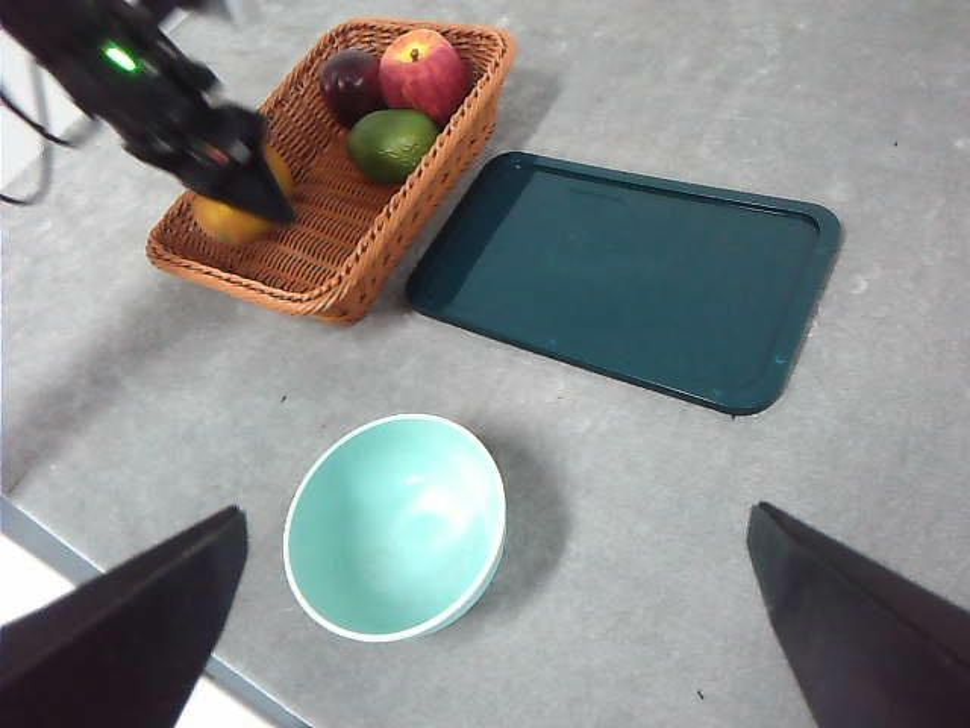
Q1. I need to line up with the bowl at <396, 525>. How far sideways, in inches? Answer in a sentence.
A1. The side offset from the fingertips to the bowl at <396, 525> works out to 2.4 inches to the left.

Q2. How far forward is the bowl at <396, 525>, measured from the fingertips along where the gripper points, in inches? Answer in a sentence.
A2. Projected onto the approach axis, the distance from the fingertips to the bowl at <396, 525> comes to 9.4 inches.

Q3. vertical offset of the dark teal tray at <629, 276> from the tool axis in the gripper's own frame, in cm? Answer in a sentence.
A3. The gripper's vertical error to the dark teal tray at <629, 276>, expressed in its own frame, is 4.1 centimetres down.

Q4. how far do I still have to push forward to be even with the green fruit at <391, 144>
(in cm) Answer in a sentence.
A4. Measured along the approach axis, the fingertips are short of the green fruit at <391, 144> by 43.5 centimetres.

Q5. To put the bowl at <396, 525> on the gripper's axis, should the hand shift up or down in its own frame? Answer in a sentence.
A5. In the end effector's frame, pointing straight at the bowl at <396, 525> requires the gripper to move down.

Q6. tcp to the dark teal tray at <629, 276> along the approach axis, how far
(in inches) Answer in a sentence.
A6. Moving straight along its axis, the tool tip reaches the level of the dark teal tray at <629, 276> after 13.7 inches.

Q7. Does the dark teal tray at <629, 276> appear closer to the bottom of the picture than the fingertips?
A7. No.

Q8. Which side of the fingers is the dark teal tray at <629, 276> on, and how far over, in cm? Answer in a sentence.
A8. Seen from the wrist camera, the dark teal tray at <629, 276> is offset from the fingertips by 8.9 centimetres to the right.

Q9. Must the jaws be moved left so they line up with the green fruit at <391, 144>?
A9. Yes

